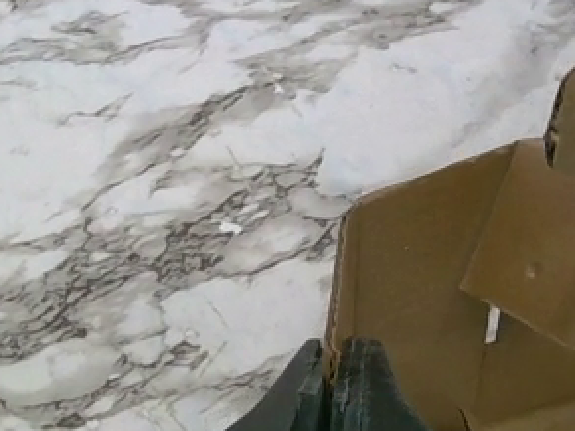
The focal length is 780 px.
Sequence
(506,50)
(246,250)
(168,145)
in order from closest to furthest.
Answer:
(246,250)
(168,145)
(506,50)

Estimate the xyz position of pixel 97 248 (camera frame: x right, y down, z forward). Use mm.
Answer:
(-69, 12, 296)

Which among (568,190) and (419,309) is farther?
(419,309)

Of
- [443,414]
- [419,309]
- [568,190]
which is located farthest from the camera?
[443,414]

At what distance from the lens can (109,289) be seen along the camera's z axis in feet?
0.928

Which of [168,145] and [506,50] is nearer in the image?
[168,145]

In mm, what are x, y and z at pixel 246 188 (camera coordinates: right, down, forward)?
(-16, -10, 318)

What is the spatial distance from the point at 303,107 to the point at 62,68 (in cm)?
11.1

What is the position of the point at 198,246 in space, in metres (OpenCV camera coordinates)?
(-0.033, 0.012, 0.297)

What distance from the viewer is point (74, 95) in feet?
1.160

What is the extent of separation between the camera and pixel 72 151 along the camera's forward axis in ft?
1.083

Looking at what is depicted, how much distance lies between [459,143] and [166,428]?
0.582 ft

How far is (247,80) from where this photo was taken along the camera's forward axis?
365mm

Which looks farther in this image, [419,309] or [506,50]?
[506,50]

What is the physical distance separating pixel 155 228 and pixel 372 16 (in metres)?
0.173

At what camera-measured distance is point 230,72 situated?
368mm

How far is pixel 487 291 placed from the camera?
0.174m

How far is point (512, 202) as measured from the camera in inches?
6.65

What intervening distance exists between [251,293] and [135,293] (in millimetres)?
41

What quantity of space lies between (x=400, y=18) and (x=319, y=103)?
0.082 metres

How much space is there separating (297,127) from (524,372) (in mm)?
165

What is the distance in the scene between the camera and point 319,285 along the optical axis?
285 mm

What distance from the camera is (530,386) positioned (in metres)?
0.221
